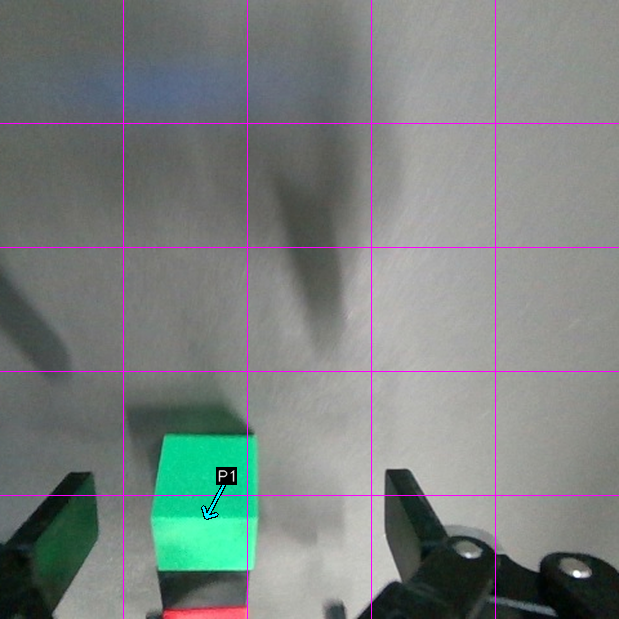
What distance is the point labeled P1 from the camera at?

Depth: 15.1cm.

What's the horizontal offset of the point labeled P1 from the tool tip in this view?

Around 1.0cm left.

